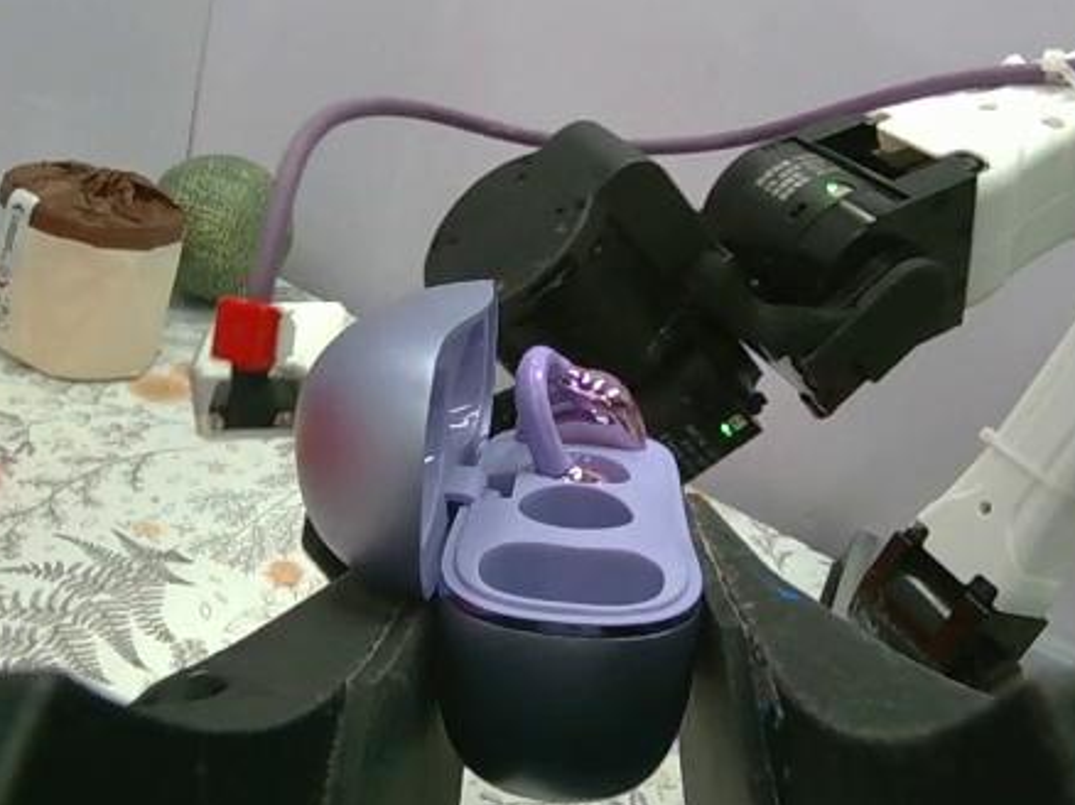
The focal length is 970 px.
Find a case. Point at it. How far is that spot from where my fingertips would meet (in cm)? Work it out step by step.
Where the fingertips would meet: pixel (573, 511), depth ≈ 14.9 cm
Case: pixel (560, 582), depth ≈ 10.0 cm
Ahead = object depth − fingertip depth = 10.0 − 14.9 = -4.9 cm
Right of the fingertips ≈ -0.1 cm
Down from the fingertips ≈ 0.2 cm
Distance = √(ahead² + right² + down²) = √((-4.9)² + (-0.1)² + 0.2²) = 4.9 cm
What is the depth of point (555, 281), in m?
0.250
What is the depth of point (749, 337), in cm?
29.2
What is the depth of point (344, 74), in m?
0.881
